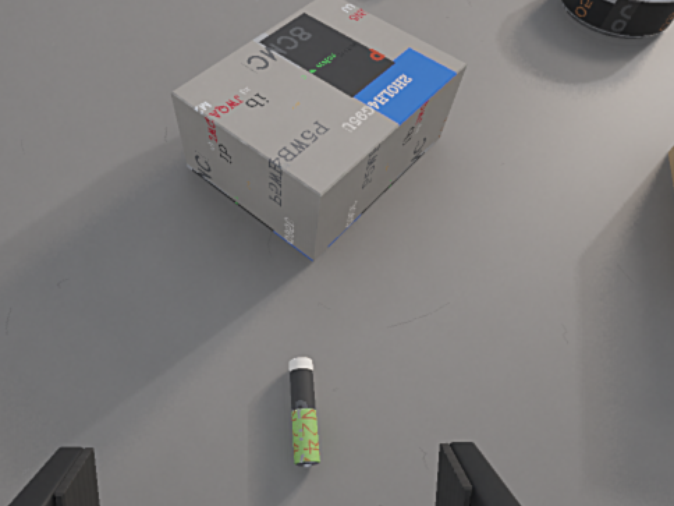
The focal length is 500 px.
Q: Checking: how far is the box seen at x=316, y=119 from my camera right now?
(A) 23.9 cm
(B) 14.3 cm
A: A
Q: Checking: how far is the battery seen at x=304, y=413 from my camera right now?
(A) 40.5 cm
(B) 20.7 cm
A: B
Q: Checking: how far is the surface at x=645, y=269 from my camera right now?
(A) 47.8 cm
(B) 27.8 cm
(C) 9.4 cm
(D) 16.2 cm
A: B
Q: Checking: how far is the surface at x=77, y=396 from my camera right now?
(A) 21.0 cm
(B) 11.3 cm
(C) 38.8 cm
A: A
